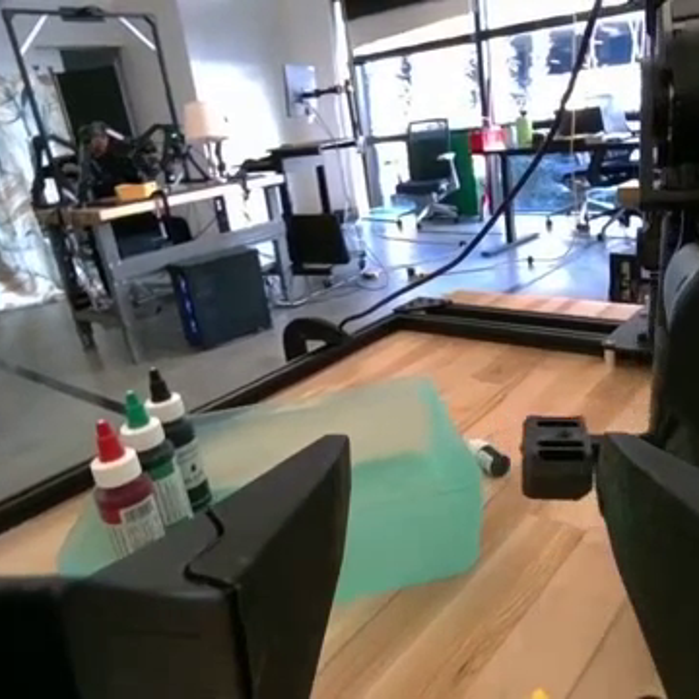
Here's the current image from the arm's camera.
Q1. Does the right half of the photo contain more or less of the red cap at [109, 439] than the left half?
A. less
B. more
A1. A

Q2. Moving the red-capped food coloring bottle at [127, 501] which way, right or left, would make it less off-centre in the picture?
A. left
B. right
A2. B

